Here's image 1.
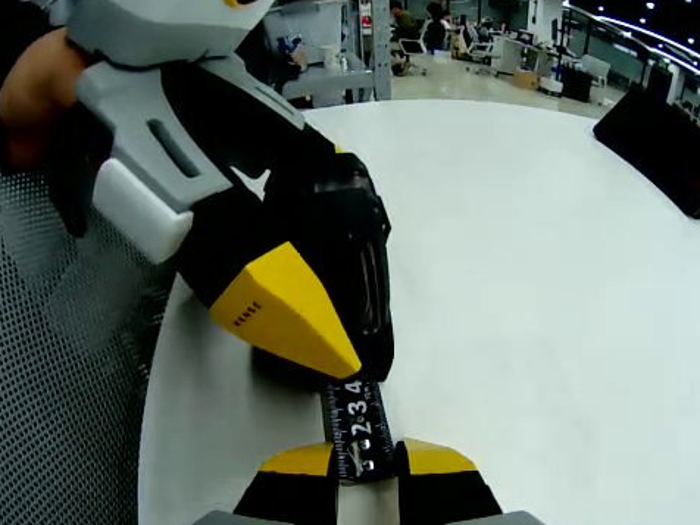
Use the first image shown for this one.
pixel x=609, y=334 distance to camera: 0.14 metres
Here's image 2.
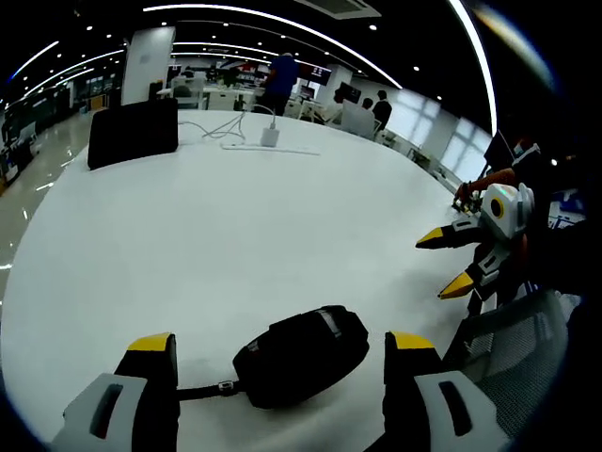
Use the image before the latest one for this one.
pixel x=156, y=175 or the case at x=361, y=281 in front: pixel x=156, y=175
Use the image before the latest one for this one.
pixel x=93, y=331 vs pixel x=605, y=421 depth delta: 0.04 metres
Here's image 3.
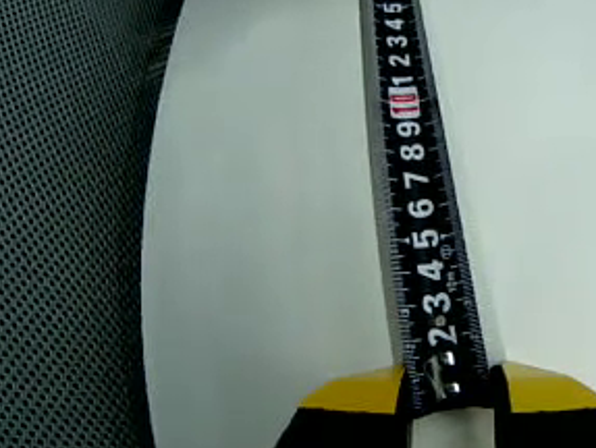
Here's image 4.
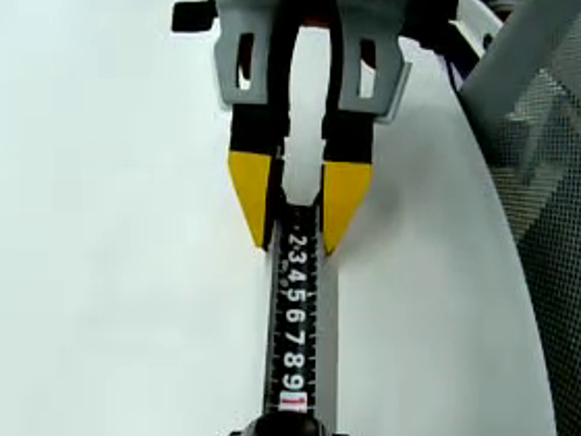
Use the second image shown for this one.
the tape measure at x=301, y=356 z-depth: 0.09 metres
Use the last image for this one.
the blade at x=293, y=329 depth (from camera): 0.19 metres
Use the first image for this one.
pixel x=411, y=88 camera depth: 2.80 metres
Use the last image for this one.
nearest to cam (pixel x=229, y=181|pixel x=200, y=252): pixel x=200, y=252
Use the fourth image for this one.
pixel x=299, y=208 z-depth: 0.23 metres
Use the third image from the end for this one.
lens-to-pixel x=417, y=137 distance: 4.12 metres
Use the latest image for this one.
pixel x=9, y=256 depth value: 0.23 metres
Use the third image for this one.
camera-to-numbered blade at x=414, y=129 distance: 0.14 metres
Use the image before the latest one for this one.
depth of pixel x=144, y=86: 0.23 metres
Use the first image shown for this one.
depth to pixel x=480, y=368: 0.14 metres
